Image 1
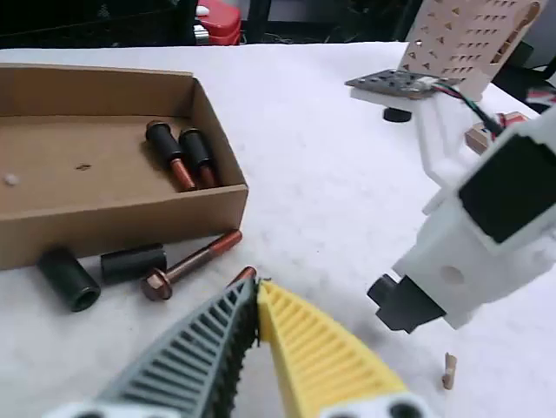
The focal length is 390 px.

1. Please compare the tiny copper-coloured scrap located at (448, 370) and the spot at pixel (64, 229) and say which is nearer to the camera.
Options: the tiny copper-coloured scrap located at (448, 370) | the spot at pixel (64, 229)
the spot at pixel (64, 229)
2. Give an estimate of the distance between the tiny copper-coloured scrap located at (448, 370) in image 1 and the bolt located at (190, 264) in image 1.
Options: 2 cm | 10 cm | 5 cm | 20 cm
20 cm
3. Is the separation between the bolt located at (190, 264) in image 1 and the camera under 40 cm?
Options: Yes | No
Yes
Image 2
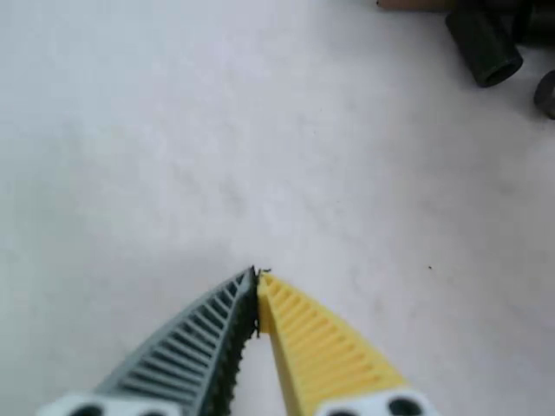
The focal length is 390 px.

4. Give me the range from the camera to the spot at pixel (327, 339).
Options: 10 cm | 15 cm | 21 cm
10 cm
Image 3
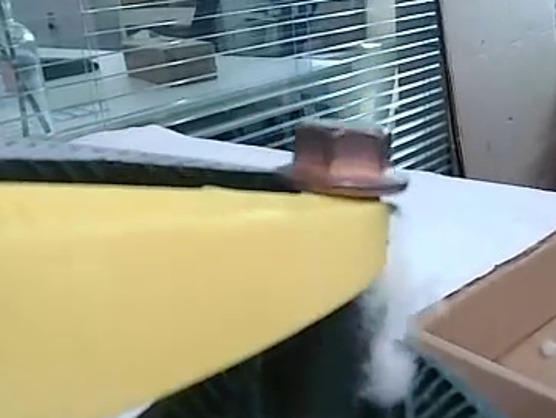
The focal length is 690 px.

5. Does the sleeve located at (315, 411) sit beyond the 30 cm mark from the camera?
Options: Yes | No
No
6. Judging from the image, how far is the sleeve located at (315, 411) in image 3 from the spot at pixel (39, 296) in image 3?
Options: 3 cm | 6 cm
6 cm
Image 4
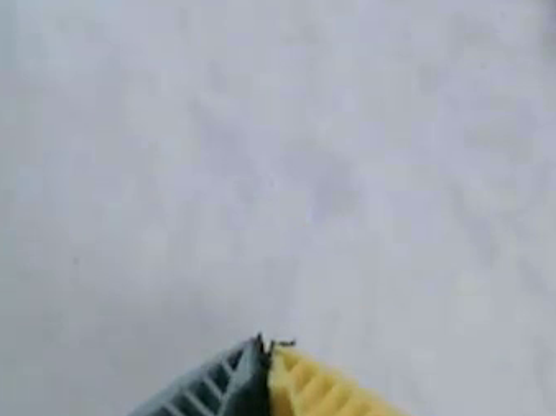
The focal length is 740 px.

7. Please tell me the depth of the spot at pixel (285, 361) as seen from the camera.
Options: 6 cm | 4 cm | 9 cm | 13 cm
13 cm
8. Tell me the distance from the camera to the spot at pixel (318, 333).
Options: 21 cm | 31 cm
21 cm
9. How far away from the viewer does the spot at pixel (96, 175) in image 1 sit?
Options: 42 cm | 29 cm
29 cm
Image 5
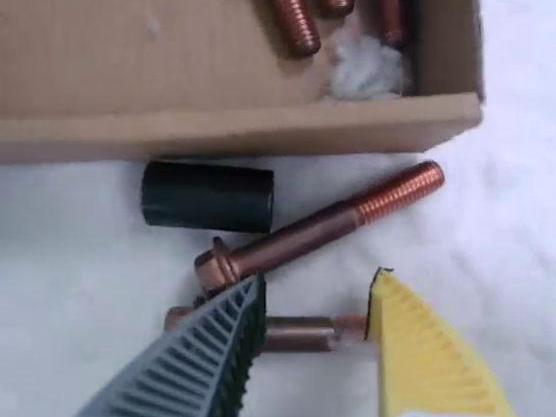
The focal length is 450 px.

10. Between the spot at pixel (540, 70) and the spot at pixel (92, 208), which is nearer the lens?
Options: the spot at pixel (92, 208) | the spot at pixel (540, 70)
the spot at pixel (92, 208)
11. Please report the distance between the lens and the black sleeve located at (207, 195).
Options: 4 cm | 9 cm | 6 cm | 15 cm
15 cm
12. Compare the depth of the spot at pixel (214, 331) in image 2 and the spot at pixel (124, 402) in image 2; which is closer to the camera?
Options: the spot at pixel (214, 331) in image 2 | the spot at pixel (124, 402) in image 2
the spot at pixel (124, 402) in image 2
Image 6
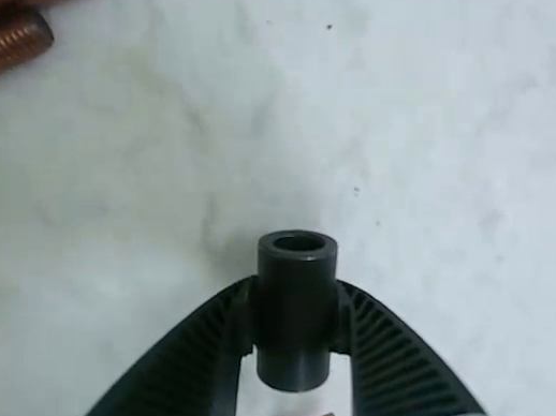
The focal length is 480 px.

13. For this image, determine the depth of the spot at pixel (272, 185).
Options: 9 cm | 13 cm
13 cm
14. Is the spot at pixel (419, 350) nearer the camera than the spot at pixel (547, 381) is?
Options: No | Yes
Yes
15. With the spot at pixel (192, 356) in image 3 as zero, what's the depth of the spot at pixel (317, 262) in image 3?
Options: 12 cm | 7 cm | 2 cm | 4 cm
2 cm
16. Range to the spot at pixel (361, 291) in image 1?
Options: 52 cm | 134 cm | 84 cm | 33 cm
33 cm
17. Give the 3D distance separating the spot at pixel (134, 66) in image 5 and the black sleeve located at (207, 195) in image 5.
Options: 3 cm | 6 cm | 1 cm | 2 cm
6 cm
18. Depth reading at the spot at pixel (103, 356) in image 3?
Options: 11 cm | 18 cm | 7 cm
7 cm
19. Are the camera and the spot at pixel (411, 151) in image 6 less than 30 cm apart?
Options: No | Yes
Yes
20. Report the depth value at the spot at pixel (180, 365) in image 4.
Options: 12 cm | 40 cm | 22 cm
22 cm
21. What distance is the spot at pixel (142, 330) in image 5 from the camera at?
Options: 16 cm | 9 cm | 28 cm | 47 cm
16 cm
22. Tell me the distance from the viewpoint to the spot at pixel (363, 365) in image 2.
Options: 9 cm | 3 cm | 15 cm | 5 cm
9 cm
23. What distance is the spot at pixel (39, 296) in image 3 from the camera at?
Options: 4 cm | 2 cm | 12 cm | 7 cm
7 cm
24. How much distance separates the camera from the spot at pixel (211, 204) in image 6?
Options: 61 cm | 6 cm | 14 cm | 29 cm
14 cm
